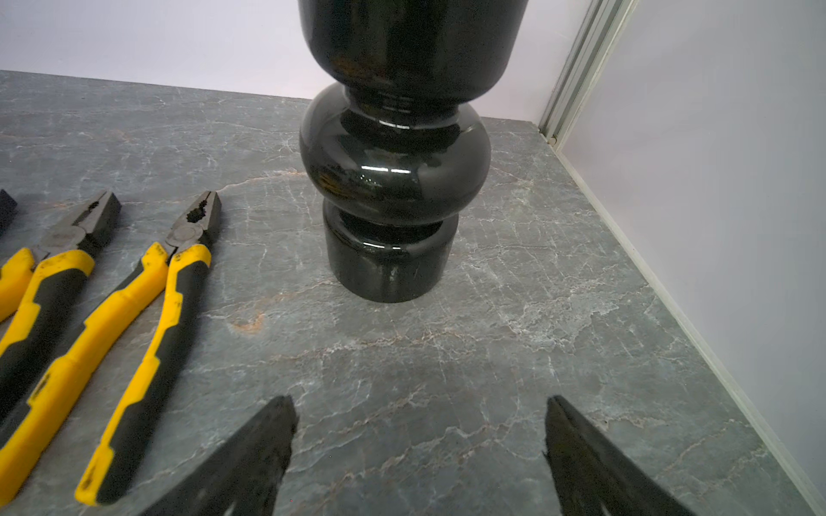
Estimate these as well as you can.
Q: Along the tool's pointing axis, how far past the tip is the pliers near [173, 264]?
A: Around 0.091 m.
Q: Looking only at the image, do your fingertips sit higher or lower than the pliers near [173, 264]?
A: Lower.
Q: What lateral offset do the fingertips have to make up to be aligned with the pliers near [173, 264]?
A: Left 0.149 m.
